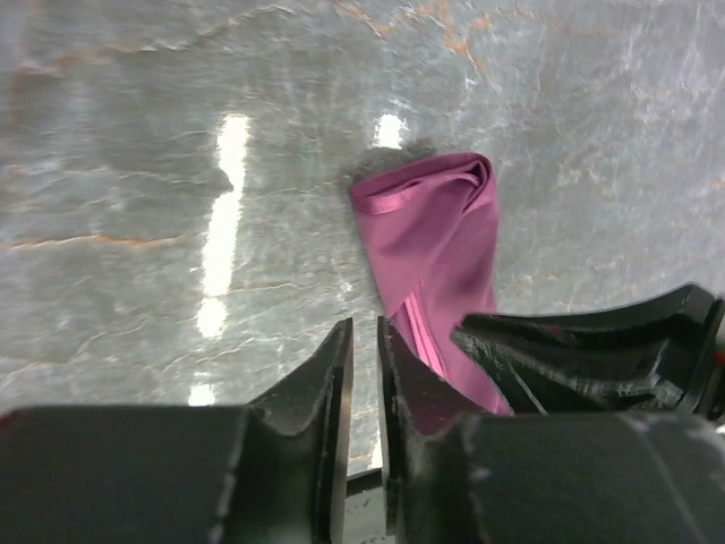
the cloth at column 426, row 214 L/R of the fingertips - right
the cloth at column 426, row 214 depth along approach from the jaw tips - 86 mm
